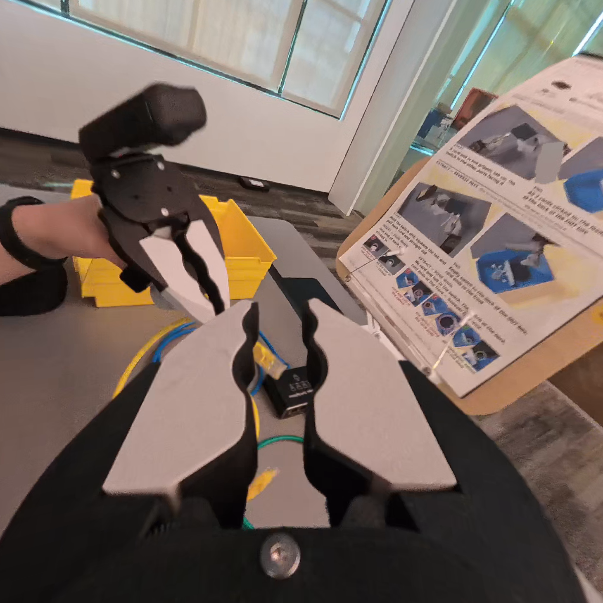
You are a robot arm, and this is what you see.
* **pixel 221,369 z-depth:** 9.0 cm.
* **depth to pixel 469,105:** 361.3 cm.
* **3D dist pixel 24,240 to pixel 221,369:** 32.8 cm.
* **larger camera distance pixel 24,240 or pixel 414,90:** Pixel 414,90.
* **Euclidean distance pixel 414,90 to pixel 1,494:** 388.0 cm.
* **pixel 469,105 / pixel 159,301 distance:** 425.2 cm.
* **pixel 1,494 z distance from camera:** 27.3 cm.
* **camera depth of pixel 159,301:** 29.2 cm.
